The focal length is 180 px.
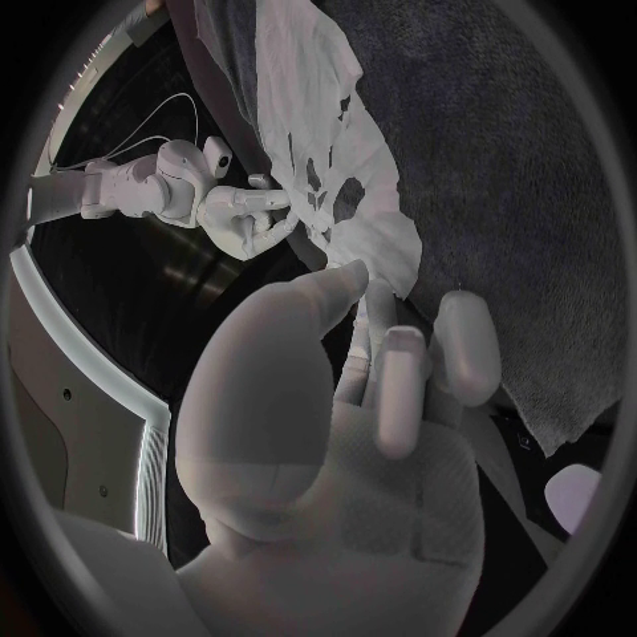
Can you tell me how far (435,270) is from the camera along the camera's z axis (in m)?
0.083

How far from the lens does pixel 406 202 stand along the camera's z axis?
0.075 meters

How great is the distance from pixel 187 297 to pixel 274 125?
1.134 metres

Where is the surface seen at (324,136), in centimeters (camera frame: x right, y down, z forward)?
(0.2, -9.2, 9.1)

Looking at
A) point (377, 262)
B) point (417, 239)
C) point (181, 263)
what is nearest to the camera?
point (417, 239)

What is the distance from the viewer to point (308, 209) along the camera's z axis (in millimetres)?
193

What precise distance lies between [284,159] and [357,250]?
0.111 metres

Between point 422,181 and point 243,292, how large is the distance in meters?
1.201

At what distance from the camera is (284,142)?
0.136 metres

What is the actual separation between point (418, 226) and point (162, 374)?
5.553 feet

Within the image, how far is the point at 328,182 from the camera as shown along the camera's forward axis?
4.88 inches

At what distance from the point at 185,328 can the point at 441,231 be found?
137.5cm

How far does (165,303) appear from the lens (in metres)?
0.868

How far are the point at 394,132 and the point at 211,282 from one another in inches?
46.40

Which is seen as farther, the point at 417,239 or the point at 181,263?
the point at 181,263

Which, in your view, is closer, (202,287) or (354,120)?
(354,120)

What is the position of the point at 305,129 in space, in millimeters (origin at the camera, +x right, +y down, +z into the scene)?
(-11, -108, 100)

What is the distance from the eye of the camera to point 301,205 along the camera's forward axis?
0.202 meters

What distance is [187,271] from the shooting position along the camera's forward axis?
0.866 meters

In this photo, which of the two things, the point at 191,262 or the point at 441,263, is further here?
the point at 191,262

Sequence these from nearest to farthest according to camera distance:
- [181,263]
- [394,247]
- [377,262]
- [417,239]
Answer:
[417,239]
[394,247]
[377,262]
[181,263]

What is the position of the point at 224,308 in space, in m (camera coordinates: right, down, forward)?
(-0.655, -0.056, 1.124)

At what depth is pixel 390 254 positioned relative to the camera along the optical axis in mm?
112
